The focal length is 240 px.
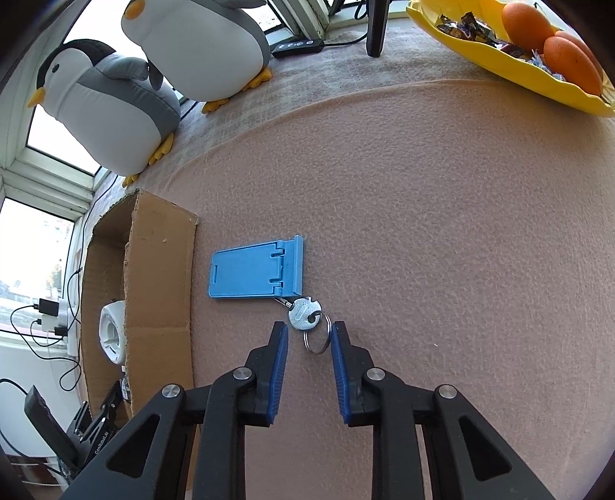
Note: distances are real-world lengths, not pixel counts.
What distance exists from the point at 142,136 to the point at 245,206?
23.4cm

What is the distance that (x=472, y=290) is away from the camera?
0.343ft

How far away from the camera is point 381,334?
0.121m

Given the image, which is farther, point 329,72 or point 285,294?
point 329,72

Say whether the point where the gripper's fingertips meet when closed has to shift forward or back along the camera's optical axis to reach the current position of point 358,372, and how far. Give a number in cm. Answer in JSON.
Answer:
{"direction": "back", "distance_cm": 4.8}

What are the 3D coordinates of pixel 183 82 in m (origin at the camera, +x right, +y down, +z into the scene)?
(-0.148, -0.218, 0.187)

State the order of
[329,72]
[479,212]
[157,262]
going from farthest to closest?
[329,72] > [157,262] > [479,212]

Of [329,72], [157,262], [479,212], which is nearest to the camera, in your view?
[479,212]

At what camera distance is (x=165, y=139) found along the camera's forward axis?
0.264 metres

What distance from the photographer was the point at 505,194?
10.2cm

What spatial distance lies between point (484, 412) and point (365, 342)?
86 mm

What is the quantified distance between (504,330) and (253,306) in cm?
15.6

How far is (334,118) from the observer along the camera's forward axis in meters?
0.159

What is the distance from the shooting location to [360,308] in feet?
0.419

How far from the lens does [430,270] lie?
0.381 ft

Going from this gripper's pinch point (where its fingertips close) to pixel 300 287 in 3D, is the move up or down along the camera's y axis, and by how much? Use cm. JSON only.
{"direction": "up", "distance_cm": 2.5}

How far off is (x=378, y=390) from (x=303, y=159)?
155mm

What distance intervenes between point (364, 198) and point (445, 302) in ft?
0.252

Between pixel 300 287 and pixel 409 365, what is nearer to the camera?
pixel 409 365

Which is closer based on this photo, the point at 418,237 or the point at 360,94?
the point at 418,237

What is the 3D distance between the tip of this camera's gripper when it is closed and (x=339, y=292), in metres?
0.028

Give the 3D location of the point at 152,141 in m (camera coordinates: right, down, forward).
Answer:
(-0.221, -0.178, 0.247)

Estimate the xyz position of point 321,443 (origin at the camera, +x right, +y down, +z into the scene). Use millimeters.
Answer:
(8, 110, 119)

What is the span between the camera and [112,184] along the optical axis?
37.0 centimetres

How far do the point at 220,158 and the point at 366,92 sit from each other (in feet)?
0.486

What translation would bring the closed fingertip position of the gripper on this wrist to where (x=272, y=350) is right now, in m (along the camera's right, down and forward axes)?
(-0.016, -0.002, -0.035)

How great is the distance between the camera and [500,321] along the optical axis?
9.4 centimetres
